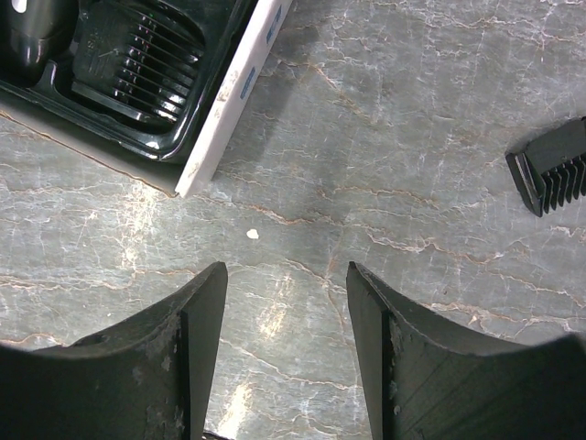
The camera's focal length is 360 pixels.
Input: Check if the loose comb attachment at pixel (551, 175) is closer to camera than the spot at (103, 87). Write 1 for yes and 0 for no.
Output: 0
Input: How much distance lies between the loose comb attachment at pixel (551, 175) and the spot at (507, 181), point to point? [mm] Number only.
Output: 22
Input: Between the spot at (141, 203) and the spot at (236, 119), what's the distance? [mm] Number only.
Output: 80
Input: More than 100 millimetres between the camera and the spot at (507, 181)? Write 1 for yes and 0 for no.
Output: 1
